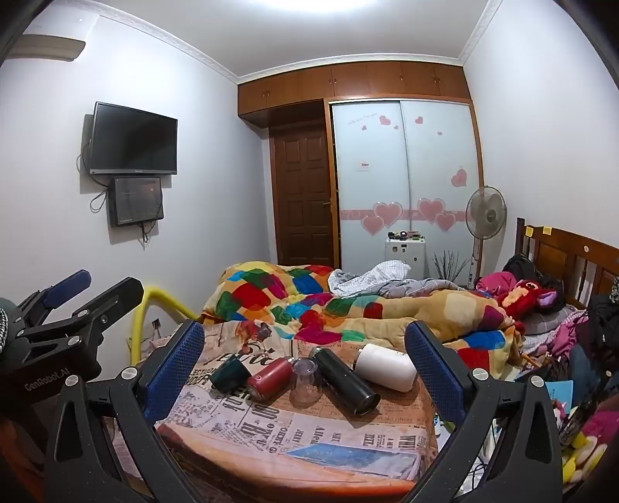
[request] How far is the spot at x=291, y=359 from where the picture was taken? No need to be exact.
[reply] I'd estimate 0.5 meters.
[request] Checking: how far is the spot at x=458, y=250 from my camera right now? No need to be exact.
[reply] Estimated at 2.0 meters.
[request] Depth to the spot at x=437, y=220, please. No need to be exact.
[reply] I'd say 2.0 meters.
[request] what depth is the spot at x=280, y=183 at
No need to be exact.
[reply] Somewhere near 3.0 meters.
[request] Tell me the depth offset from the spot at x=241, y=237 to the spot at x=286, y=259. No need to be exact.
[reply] Around 0.7 meters deeper.
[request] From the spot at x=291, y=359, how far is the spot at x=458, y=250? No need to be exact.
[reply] Straight line: 2.2 meters.
